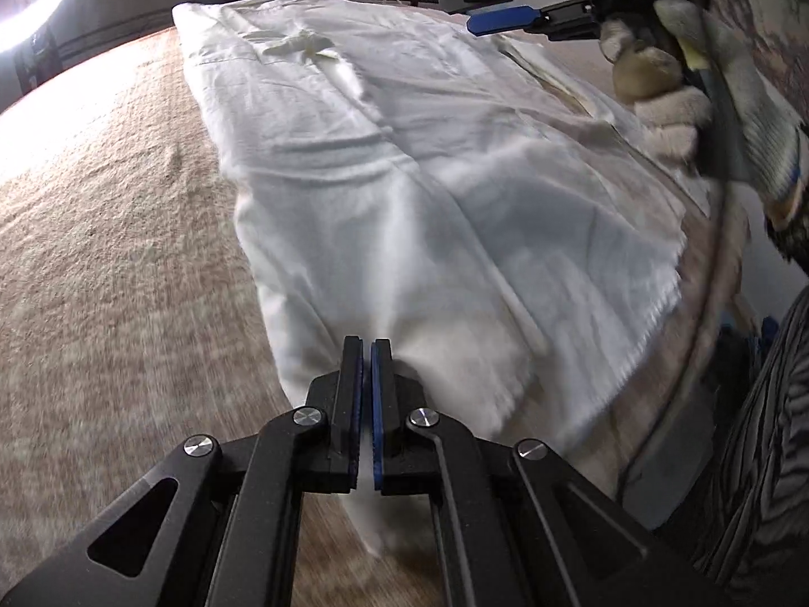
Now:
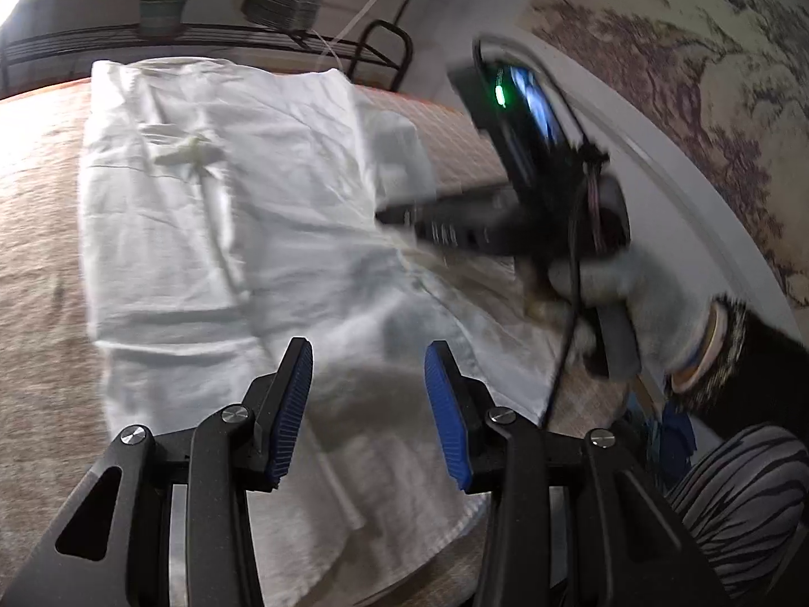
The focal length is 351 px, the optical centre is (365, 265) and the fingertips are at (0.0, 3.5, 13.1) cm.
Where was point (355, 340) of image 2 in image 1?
[503, 161]
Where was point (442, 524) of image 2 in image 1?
[625, 345]
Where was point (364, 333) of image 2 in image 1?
[509, 157]
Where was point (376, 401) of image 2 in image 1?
[538, 212]
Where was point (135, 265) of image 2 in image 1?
[268, 114]
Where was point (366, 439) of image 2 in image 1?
[533, 255]
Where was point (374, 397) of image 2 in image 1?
[535, 208]
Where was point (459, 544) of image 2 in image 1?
[640, 378]
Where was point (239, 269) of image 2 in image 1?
[375, 110]
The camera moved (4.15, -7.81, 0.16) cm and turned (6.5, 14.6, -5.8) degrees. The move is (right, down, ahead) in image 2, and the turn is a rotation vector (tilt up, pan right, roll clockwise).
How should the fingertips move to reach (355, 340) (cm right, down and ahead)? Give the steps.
Match in image 1: (503, 161)
Lens distortion: small
With the camera's turn undone = (503, 161) rotated by (-6.5, -14.6, 5.8) degrees = (412, 217)
Shift in y = 217 − 340 = -123 px
Pixels from centre = 217 − 265 = -48 px
Depth = (focal length × move down − pixels from centre × move ahead) / shift = (351 × (-7.81) − (-48) × 0.16) / (-123) = (-2741.31 − (-7.68)) / (-123) = -2733.63 / (-123) = 22.2 cm
Right of the camera = (x − centre x) × depth / focal length = (355 − 365) × 22.2 / 351 = -0.6 cm
Down from the camera = (y − centre y) × depth / focal length = (340 − 265) × 22.2 / 351 = 4.7 cm
From the fingertips = (right, down, depth) − fingertips = (-0.6, 4.7, 22.2) − (0.0, 3.5, 13.1) = (-0.6, 1.2, 9.1) cm
Between the fingers? no
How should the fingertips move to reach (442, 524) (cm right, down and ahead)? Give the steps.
Match in image 1: (625, 345)
Lens distortion: too large to triangulate
Depth by eye ≈ 15.4 cm
Right of the camera ≈ 4.4 cm
Down from the camera ≈ 14.6 cm
From the fingertips = (right, down, depth) − fingertips = (4.4, 14.6, 15.4) − (0.0, 3.5, 13.1) = (4.4, 11.1, 2.3) cm
Between the fingers? no
